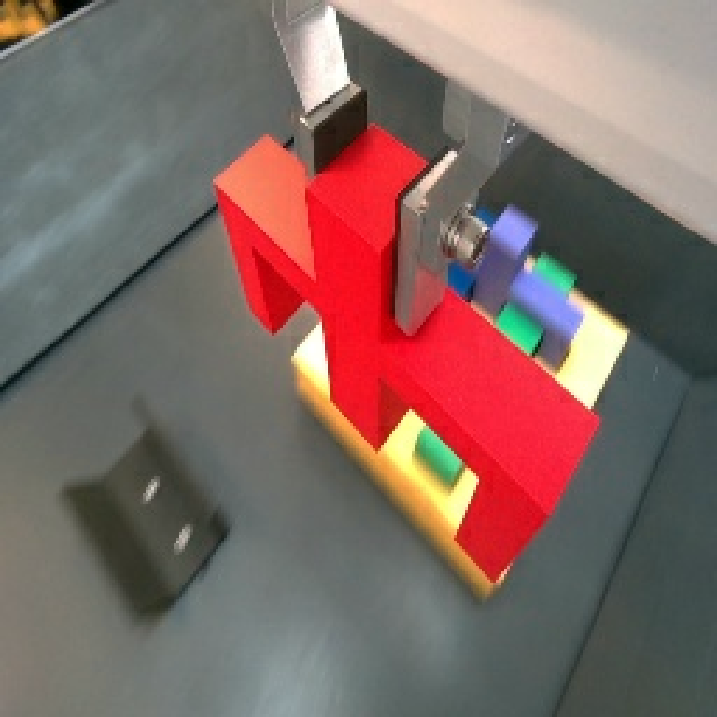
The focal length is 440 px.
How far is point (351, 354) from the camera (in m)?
0.172
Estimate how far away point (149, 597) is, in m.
0.354
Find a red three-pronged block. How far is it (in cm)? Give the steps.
Pixel: (326, 242)
Edge pixels: (258, 146), (562, 490)
Apparent span = sqrt((562 - 258)^2 + (490 - 146)^2) = 459 px
Real span: about 16.1 cm
Depth = focal length * real span / apparent span = 440 * 16.1 / 459 = 15.4 cm
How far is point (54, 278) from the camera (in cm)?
47.9
